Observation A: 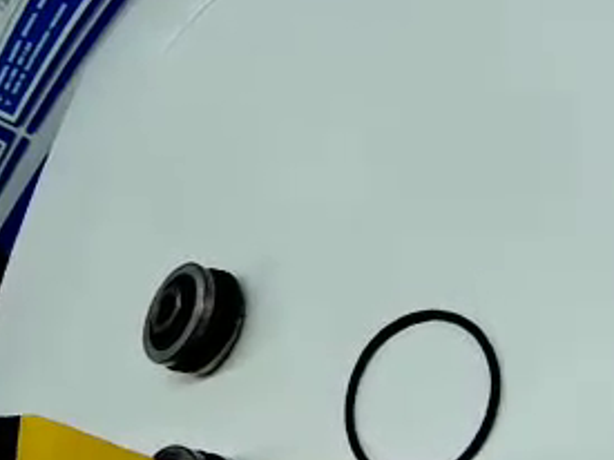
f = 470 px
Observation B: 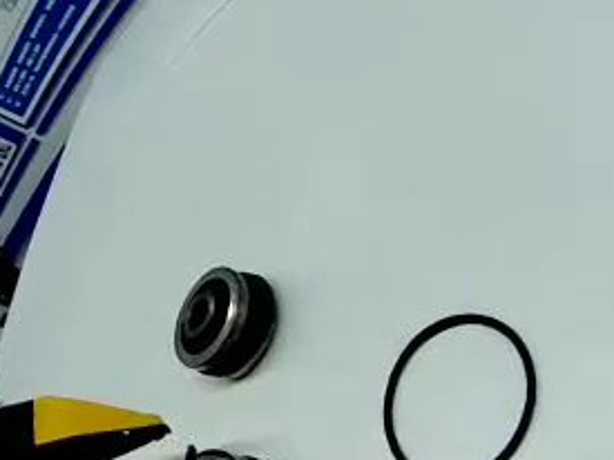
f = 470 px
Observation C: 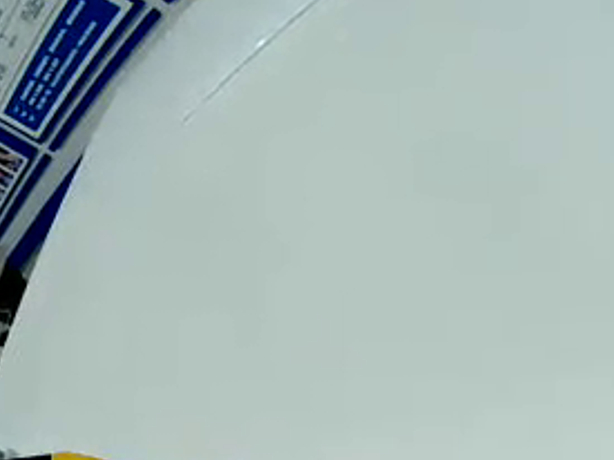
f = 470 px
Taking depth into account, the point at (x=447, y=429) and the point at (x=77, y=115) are 270 cm apart.
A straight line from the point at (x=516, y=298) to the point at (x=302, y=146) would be 16 cm long.
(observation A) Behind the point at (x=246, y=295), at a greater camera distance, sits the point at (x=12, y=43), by 183 cm.
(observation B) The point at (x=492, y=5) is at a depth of 16 cm.
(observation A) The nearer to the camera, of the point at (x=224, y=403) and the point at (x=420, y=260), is the point at (x=420, y=260).
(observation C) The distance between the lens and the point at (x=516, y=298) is 12 cm.
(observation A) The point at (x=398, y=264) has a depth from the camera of 13 cm.
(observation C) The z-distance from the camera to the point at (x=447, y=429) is 12 cm.
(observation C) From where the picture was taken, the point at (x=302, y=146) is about 26 cm away.
